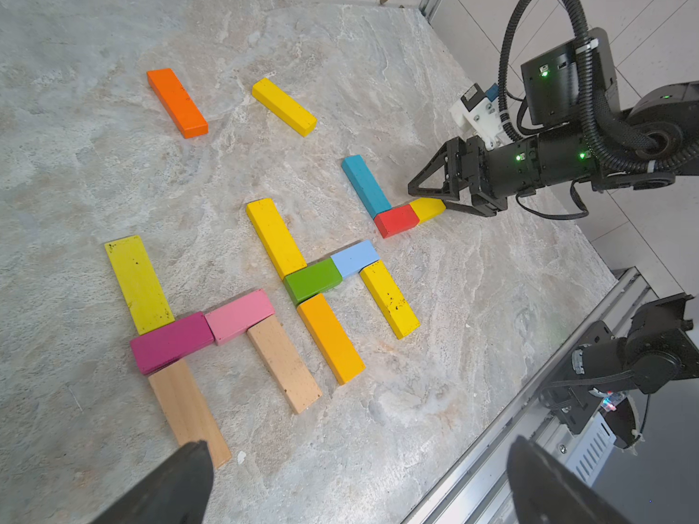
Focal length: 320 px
- How far left or right of the fingertips is the plain wood bar seen at column 185, row 407?
- Best guess: 0.145 metres to the left.
- Tell me whether the jaws would still fall short of the plain wood bar seen at column 185, row 407 once pushed 0.06 metres along their axis. True or false?
- true
